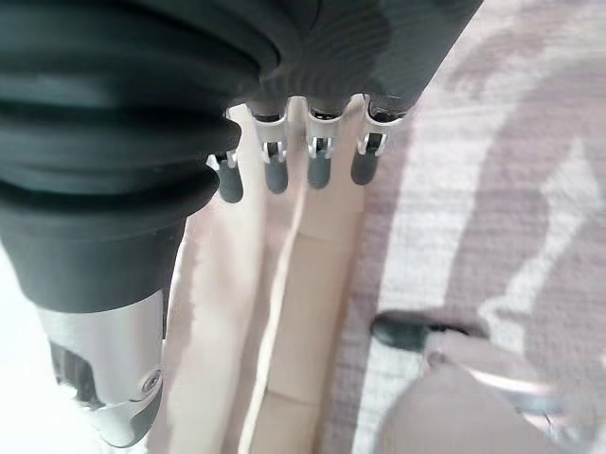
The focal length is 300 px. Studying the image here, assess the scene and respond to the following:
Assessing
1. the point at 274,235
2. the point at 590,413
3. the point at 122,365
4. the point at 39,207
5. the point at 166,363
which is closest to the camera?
the point at 39,207

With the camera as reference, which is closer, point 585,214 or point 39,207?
point 39,207

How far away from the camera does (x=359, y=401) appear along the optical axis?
581mm

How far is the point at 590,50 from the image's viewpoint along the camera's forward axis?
0.58m

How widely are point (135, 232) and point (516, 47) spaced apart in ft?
2.89

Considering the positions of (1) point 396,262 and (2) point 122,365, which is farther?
(1) point 396,262

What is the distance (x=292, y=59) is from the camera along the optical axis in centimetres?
7.9

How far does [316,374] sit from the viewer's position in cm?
39.3

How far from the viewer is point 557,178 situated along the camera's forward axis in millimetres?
559

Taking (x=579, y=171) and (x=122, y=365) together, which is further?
(x=579, y=171)

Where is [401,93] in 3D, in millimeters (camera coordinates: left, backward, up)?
(-40, -108, 54)

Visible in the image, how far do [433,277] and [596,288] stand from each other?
258mm

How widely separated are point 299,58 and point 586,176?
2.356ft

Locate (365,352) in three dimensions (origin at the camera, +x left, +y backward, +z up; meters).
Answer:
(-0.153, -0.599, -0.225)

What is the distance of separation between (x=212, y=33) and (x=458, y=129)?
72.1 cm

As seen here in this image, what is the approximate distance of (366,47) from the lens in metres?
0.08

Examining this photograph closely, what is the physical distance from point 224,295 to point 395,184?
0.49m

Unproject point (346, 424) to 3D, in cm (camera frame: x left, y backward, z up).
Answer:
(-10.9, -58.0, -35.8)

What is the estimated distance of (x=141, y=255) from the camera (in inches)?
2.52

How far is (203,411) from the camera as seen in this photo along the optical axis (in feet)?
1.01

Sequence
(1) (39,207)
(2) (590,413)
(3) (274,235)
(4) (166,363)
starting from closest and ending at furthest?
(1) (39,207) → (4) (166,363) → (3) (274,235) → (2) (590,413)

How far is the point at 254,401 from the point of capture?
37.4 centimetres

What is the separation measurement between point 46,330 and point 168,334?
226 mm
